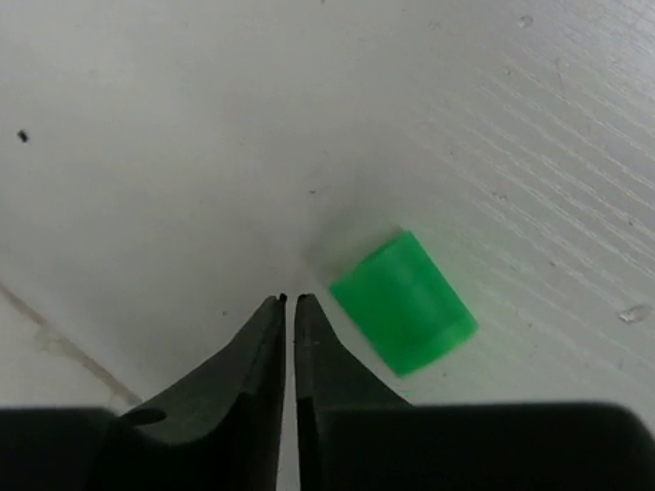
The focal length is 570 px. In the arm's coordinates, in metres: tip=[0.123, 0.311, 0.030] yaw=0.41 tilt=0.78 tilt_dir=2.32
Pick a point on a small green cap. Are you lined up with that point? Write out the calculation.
Small green cap: at (397, 295)
Where the gripper would land if lowered straight down: (308, 294)
Error right in the picture ≈ 0.027 m
Error up in the picture ≈ 0.005 m
Picture right, in the arm's axes = (cos(yaw), sin(yaw)) = (cos(0.41), sin(0.41)) = (0.917, 0.399)
Picture up, in the arm's axes = (-sin(yaw), cos(yaw)) = (-0.399, 0.917)
Move = error right × picture right + error up × picture up = 0.027 × (0.917, 0.399) + 0.005 × (-0.399, 0.917) = (0.023, 0.015) m
New position = tip + move = (0.123, 0.311) + (0.023, 0.015) = (0.146, 0.326) m
Distance to move = √(0.023² + 0.015²) = 0.027 m
Lined up (within 0.02 m)? 0.027 ≥ 0.02, so no
